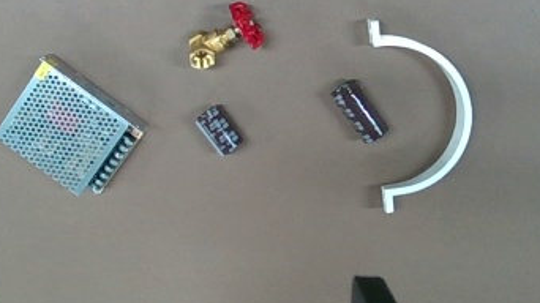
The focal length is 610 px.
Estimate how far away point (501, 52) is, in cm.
61.5
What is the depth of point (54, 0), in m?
0.648
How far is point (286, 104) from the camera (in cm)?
64.2
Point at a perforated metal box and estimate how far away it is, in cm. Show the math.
Position in the image: (65, 123)
Edges: (21, 93), (120, 165)
Size in pixels = √((120 − 21)² + (165 − 93)²) = 122 px
Actual size ≈ 12.8 cm
Depth = focal length × actual size / size in pixels = 610 × 12.8 / 122 = 64.0 cm
